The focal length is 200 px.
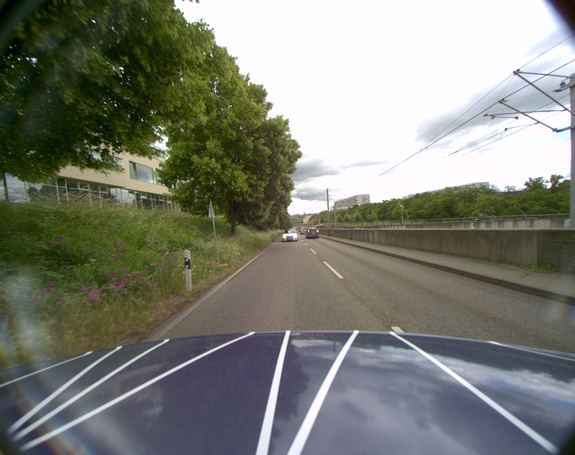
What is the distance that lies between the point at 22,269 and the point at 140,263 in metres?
2.14

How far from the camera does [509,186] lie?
4784 centimetres

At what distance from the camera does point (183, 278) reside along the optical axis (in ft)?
18.9

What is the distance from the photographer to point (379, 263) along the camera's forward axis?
8.97 metres

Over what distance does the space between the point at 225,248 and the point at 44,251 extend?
6.11 m

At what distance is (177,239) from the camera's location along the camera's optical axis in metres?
9.61

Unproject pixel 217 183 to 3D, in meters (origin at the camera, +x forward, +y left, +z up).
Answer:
(12.40, 4.34, 2.83)

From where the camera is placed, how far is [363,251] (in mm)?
13261

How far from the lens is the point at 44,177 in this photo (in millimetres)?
5519

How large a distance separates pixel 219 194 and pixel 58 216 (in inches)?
281

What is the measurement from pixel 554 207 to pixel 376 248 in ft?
185

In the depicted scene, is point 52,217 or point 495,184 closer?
point 52,217

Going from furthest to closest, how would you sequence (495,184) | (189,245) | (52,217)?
(495,184) > (189,245) > (52,217)

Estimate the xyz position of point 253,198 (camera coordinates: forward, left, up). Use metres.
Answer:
(13.68, 2.36, 2.09)

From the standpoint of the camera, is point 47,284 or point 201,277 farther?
point 201,277

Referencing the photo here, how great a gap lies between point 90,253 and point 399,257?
1086 cm

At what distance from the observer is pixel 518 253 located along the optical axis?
18.8 feet

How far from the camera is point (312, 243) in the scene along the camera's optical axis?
21419 millimetres

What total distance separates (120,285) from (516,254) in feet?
33.1

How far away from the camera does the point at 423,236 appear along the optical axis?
9.68m

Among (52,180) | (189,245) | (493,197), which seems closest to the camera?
(52,180)

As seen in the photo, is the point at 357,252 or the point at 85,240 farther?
the point at 357,252

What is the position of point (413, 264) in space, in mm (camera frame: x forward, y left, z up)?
(8099, -5017, -1373)
